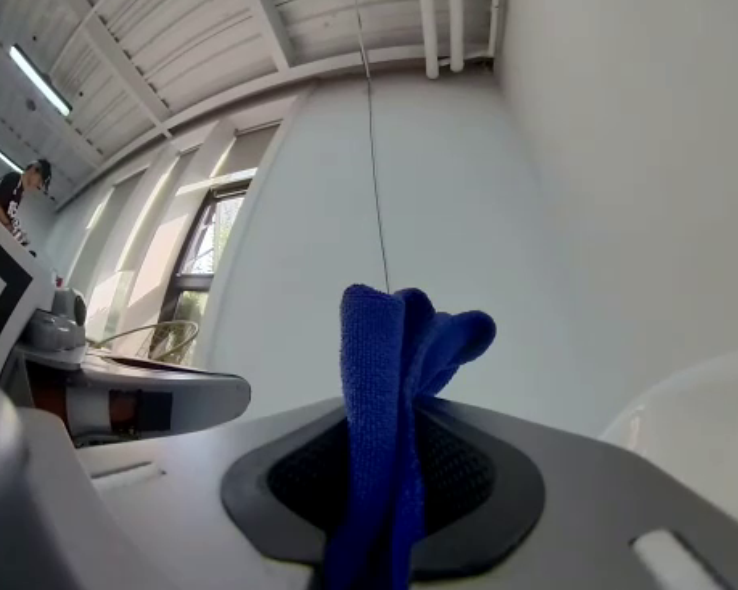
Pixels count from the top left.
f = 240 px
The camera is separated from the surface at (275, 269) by 1008 millimeters.
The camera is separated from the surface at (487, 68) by 1264 millimeters.
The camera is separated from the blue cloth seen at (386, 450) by 84 millimeters.
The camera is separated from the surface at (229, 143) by 1828 millimeters.
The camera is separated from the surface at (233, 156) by 1793 millimeters.
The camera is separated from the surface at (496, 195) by 884 millimeters.
